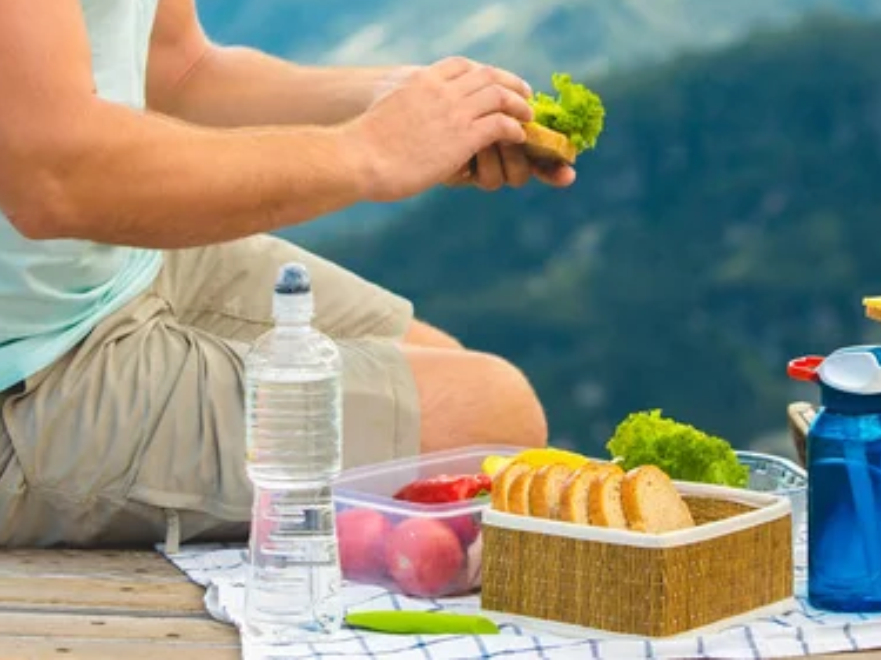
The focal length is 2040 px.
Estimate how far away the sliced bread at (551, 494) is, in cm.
306.8
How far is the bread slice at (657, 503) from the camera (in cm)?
303.5
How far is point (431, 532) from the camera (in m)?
3.240
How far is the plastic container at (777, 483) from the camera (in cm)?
367.8
